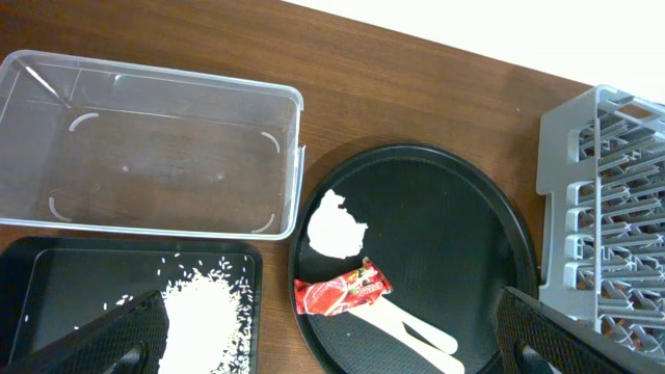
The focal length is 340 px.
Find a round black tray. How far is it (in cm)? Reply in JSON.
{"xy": [447, 243], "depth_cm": 50.2}
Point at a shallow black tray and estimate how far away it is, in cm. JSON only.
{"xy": [65, 275], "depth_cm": 38.7}
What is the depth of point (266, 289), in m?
0.432
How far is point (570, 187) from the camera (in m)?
0.498
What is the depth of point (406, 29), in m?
0.597
